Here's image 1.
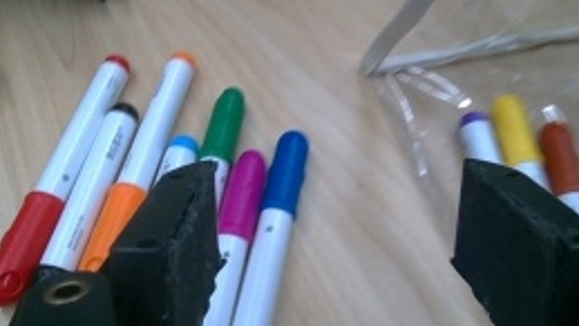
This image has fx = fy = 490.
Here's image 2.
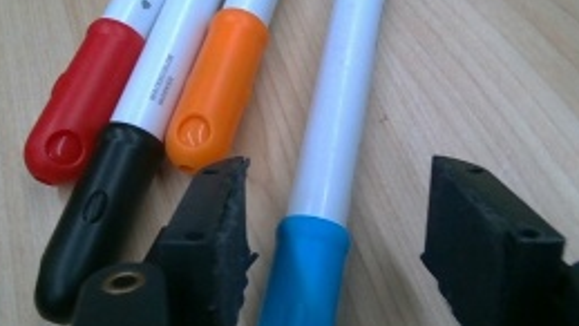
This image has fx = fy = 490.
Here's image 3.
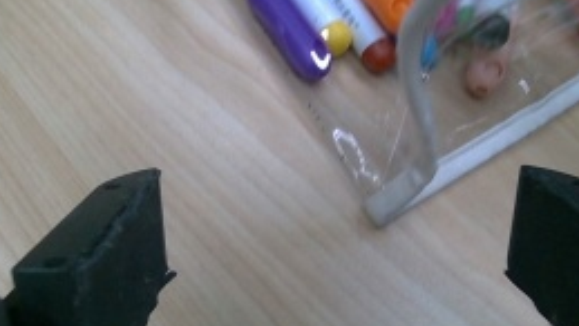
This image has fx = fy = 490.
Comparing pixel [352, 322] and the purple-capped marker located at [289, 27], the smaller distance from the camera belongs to pixel [352, 322].
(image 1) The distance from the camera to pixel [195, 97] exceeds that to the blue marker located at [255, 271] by 7 cm.
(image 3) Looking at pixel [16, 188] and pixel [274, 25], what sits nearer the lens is pixel [16, 188].
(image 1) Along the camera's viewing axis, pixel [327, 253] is 22 cm out.
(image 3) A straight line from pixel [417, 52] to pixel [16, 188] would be 14 cm long.
